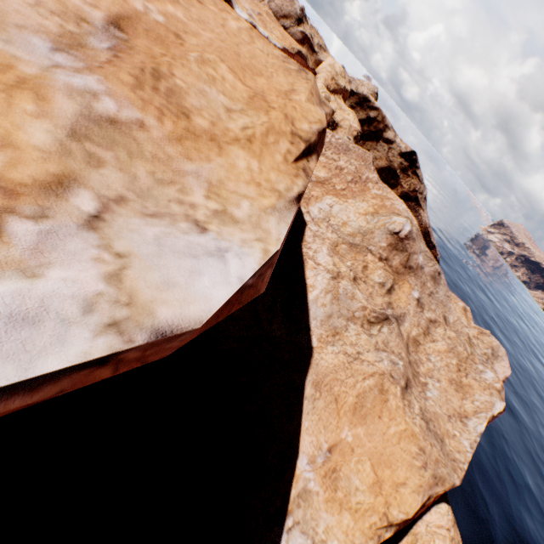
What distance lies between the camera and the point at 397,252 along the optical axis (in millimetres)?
20469

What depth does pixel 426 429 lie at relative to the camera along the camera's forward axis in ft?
43.8

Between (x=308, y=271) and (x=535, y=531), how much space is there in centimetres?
3420

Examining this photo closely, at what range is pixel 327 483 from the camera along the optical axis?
37.0ft

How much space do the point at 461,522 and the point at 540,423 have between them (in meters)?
36.4

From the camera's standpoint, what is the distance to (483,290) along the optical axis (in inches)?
2756

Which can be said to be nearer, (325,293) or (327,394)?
(327,394)

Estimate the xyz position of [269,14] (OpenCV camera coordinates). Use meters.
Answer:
(-0.25, -30.12, 31.86)

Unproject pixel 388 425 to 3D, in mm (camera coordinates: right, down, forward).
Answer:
(5422, 7170, 12711)

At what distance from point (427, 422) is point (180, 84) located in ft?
55.7

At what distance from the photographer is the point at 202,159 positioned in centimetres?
443

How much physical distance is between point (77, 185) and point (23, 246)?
3.29 feet

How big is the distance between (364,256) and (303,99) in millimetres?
15167

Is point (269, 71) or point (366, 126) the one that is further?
point (366, 126)

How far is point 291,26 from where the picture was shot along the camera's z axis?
42.6m

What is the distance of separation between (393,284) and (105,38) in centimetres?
2000

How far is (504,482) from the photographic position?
2669 cm

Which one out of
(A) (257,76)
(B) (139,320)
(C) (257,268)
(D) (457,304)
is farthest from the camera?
(D) (457,304)

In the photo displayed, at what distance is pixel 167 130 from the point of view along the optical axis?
4.27 m

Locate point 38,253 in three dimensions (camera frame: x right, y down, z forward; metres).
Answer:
(-2.09, -0.16, 2.44)

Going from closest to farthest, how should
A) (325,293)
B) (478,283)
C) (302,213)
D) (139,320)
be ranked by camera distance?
(139,320) < (325,293) < (302,213) < (478,283)

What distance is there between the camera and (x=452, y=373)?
57.5ft
